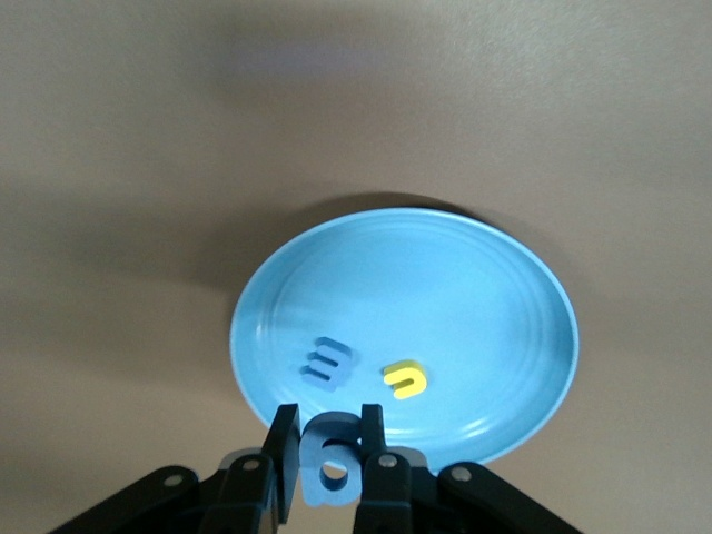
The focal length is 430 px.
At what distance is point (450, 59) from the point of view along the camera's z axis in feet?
0.621

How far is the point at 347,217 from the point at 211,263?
9.3 centimetres

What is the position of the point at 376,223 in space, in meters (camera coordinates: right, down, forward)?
(0.009, -0.023, 0.215)

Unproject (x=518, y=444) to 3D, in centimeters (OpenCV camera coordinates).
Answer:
(10.0, 11.0, 26.8)

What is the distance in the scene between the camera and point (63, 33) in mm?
194

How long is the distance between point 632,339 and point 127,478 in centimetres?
39.1

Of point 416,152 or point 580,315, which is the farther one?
point 580,315

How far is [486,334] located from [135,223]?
209 millimetres

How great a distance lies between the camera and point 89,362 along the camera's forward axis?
0.291 m

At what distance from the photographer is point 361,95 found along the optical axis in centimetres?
19.9

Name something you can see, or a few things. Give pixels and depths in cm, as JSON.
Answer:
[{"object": "yellow letter", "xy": [403, 382], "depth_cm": 27.4}, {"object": "blue letter", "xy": [332, 451], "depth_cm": 14.4}, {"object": "blue plate", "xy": [467, 289], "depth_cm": 23.8}]

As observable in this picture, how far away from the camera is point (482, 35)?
184mm

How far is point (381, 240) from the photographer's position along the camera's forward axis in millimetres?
224

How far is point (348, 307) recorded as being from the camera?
9.80 inches

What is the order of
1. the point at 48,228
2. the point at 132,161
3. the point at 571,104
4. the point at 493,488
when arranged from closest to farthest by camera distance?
the point at 493,488
the point at 571,104
the point at 132,161
the point at 48,228

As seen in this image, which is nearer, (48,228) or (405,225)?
(405,225)

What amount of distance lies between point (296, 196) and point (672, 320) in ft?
0.741

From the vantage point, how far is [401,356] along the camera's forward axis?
26.5 centimetres
